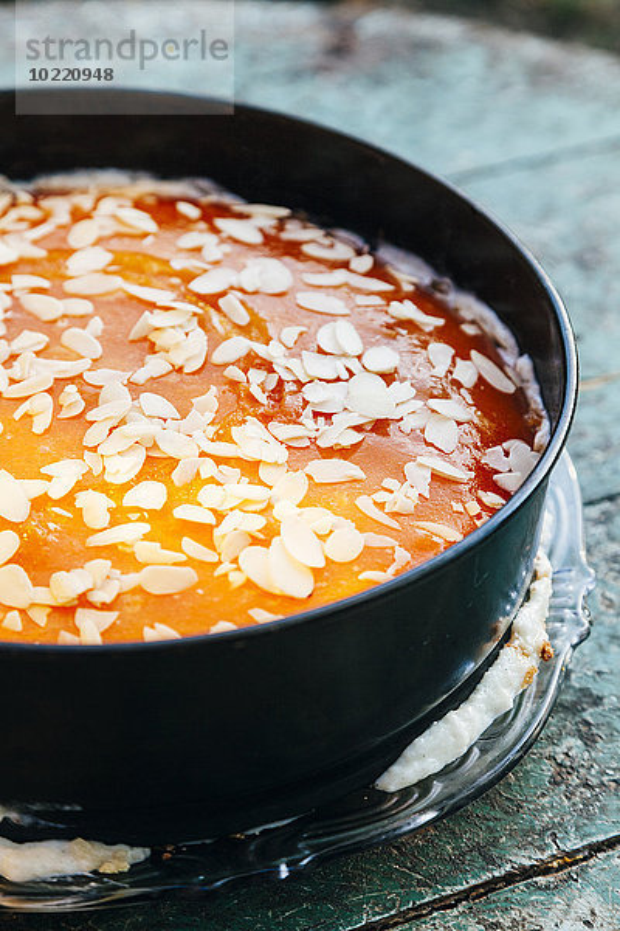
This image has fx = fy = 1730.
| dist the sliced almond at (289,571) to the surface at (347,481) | 0.039 metres |
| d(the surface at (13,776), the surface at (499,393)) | 0.170 metres |
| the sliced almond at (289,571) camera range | 0.393 metres |
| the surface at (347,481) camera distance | 0.422 metres |
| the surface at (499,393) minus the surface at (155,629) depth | 0.086 metres |
